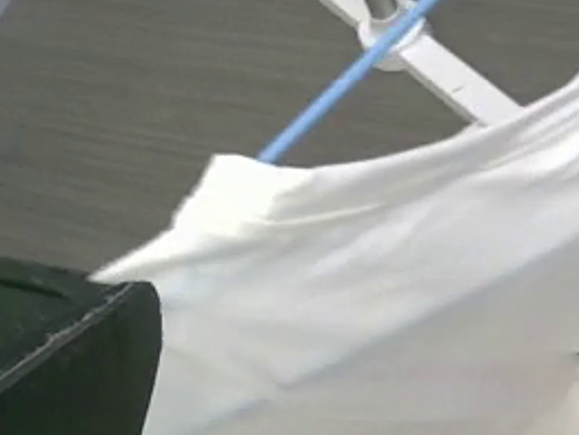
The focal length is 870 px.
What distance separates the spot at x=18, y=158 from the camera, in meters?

0.810 meters.

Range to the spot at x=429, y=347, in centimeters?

I'd say 27.1 centimeters.

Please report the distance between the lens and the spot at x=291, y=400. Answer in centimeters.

25.8 centimeters from the camera.

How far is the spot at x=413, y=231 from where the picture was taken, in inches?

I'd estimate 9.9 inches.

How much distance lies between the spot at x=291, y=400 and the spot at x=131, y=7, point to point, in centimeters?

The distance is about 67.1 centimeters.

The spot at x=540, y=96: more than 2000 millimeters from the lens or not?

no

